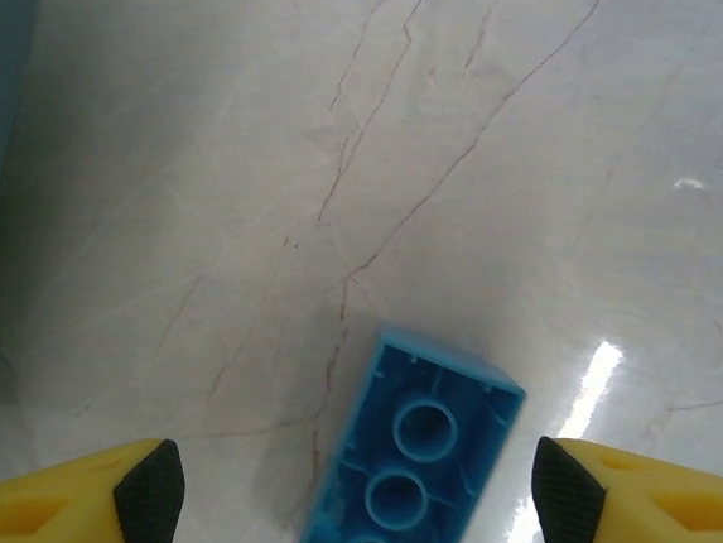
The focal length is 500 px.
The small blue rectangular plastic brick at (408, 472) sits 10 cm from the camera.
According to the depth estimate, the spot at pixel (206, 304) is 12 cm from the camera.
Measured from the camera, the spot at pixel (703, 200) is 12 cm away.
